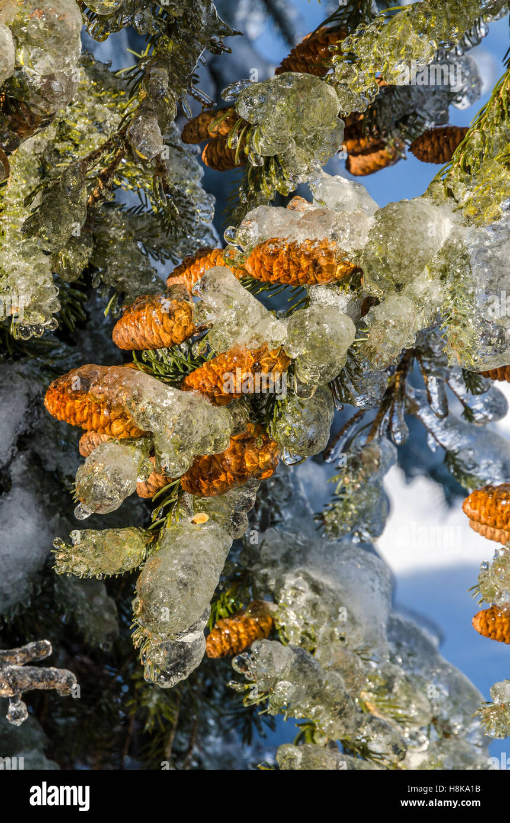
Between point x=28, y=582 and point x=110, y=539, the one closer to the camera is point x=110, y=539.
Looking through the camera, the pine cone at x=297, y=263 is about 42cm away.
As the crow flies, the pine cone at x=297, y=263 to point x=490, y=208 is 9cm.
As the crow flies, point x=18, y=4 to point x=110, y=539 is 24cm.
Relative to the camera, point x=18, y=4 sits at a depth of 39cm.
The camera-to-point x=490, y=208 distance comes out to 41cm.
